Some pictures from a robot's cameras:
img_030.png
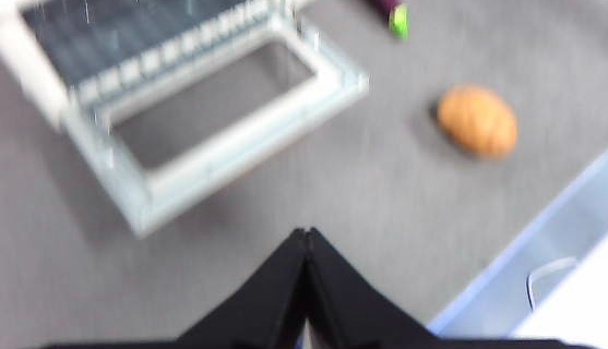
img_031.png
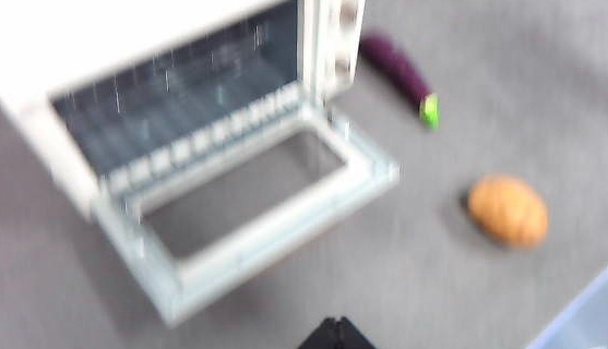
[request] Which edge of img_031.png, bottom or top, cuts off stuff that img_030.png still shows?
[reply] Bottom.
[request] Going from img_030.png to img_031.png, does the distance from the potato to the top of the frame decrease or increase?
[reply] Increase.
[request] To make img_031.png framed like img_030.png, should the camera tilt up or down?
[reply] Down.
